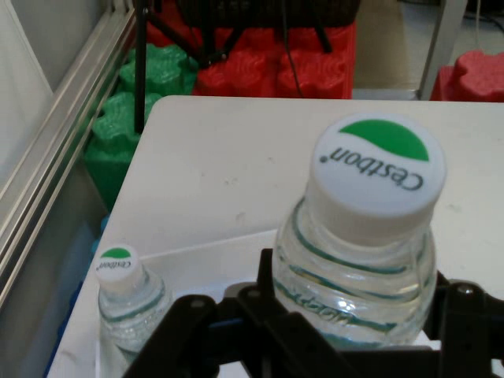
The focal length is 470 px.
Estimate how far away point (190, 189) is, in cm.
63.8
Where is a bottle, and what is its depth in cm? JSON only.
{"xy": [134, 295], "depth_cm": 35.4}
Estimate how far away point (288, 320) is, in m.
0.12
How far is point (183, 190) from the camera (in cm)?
63.8
